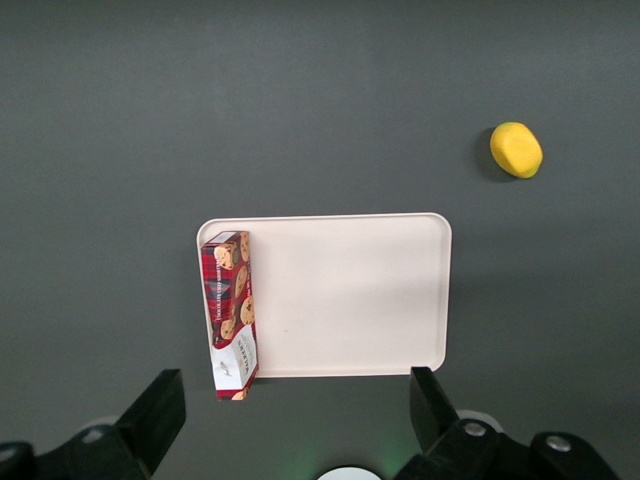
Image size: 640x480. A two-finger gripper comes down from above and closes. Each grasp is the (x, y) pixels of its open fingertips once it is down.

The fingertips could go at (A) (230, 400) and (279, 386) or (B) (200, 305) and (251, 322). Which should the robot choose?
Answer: B

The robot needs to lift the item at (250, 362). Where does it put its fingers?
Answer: [[201, 322], [254, 316]]

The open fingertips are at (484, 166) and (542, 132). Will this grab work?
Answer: Yes

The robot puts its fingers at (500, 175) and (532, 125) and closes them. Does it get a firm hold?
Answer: Yes

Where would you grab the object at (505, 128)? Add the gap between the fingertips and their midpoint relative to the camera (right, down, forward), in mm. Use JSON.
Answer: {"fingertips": [[489, 164], [538, 137]], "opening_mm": 73, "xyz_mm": [264, -130, 534]}

